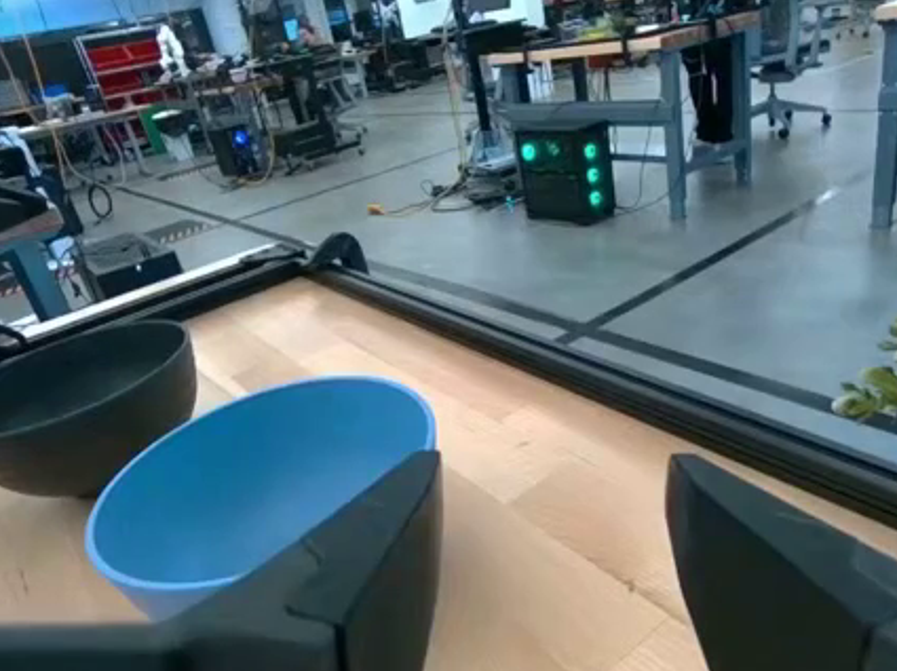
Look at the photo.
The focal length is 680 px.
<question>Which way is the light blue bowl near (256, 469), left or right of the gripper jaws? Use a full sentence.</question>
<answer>Horizontally, the light blue bowl near (256, 469) is offset from the gripper to the left.</answer>
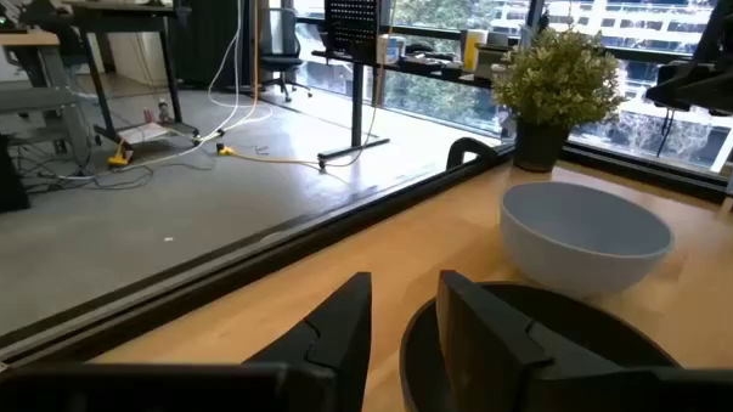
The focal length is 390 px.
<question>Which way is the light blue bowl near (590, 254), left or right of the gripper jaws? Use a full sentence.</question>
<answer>Horizontally, the light blue bowl near (590, 254) is offset from the gripper to the right.</answer>
